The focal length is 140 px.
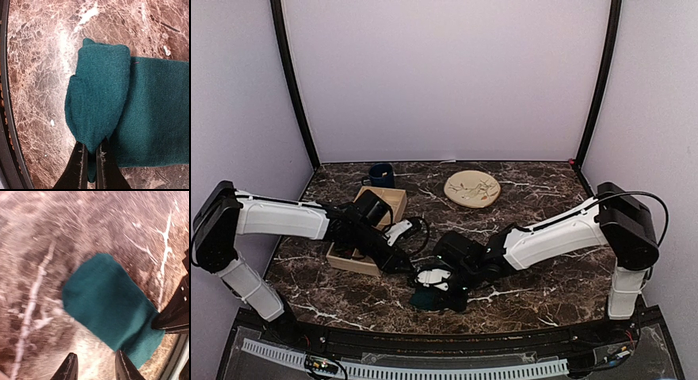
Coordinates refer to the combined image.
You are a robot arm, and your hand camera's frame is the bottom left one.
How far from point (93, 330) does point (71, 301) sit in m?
0.04

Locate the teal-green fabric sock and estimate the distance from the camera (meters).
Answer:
(108, 309), 0.151 meters

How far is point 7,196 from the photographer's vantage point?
0.396 ft

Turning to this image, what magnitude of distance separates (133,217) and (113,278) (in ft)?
0.37

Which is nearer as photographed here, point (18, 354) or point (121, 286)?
point (18, 354)

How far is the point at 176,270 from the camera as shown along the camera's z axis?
0.711 ft

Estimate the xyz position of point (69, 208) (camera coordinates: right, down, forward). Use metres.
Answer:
(-0.032, -0.098, 0.151)

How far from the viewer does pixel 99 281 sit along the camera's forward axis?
0.489 ft

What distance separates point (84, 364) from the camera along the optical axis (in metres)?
0.14

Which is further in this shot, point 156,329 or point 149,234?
point 149,234

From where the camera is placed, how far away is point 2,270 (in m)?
0.12

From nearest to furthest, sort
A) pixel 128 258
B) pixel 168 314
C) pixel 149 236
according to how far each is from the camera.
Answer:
pixel 168 314 → pixel 128 258 → pixel 149 236

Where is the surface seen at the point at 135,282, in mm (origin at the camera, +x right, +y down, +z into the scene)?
(54, -4, 175)

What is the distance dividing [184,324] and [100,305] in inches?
3.65

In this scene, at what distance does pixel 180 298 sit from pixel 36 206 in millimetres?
203

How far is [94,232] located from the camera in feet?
0.53

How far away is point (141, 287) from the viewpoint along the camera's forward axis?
178mm

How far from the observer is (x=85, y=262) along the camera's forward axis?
14.7 centimetres
